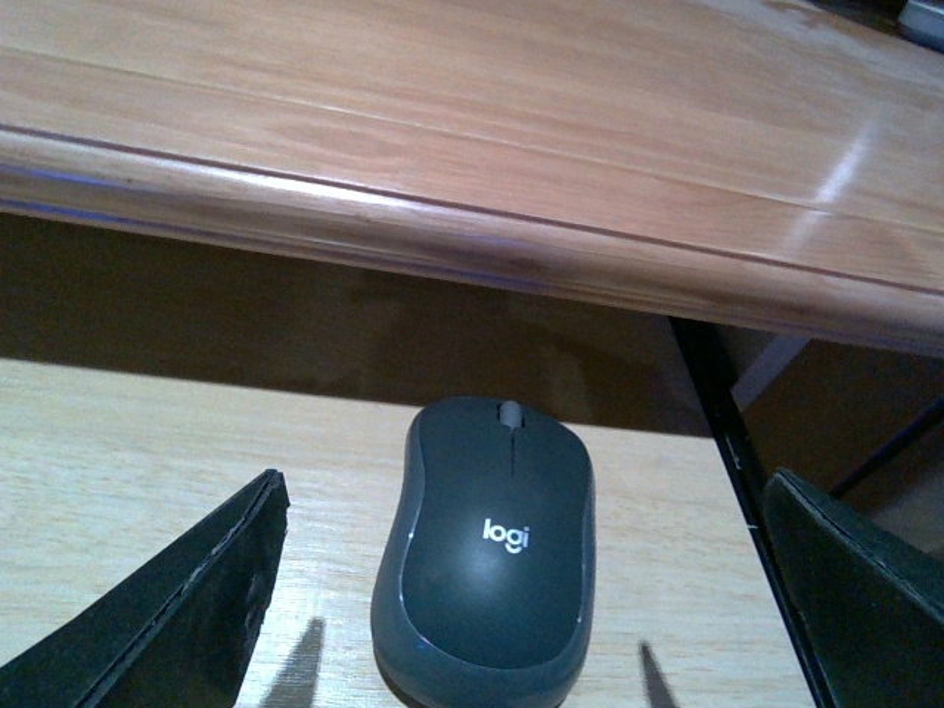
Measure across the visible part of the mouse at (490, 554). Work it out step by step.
Real size ≈ 5.3 cm
Edges: (387, 546), (594, 563)
Size in the image = √((594 − 387)² + (563 − 546)²) = 208 px
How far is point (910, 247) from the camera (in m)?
0.217
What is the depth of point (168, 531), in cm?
16.1
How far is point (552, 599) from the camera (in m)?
0.137
